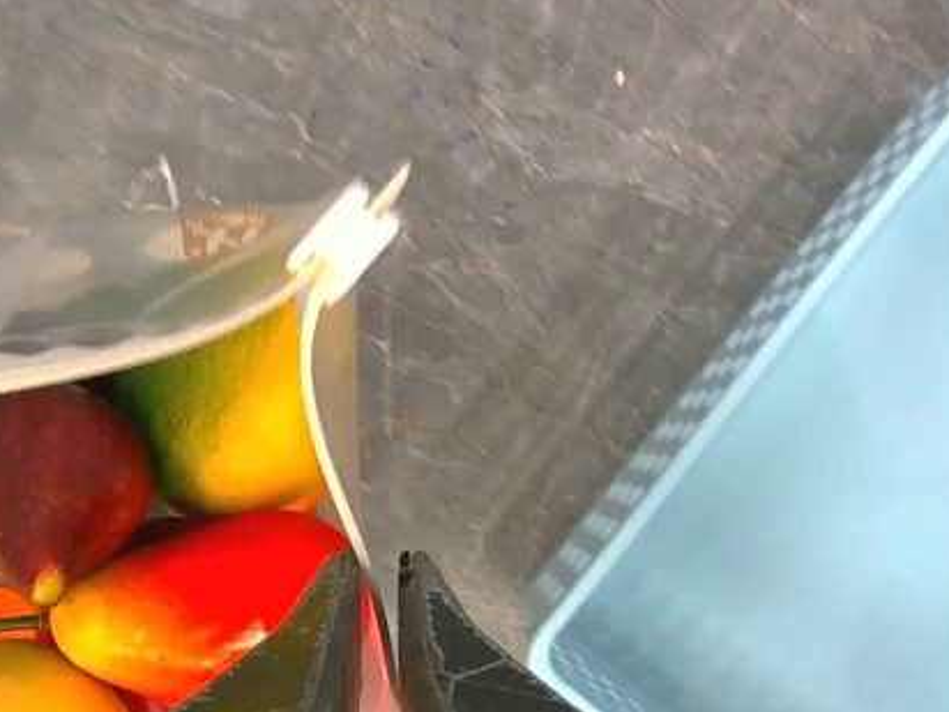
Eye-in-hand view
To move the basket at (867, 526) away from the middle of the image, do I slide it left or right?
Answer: right
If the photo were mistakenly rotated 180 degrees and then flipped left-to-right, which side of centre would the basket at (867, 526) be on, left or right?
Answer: right
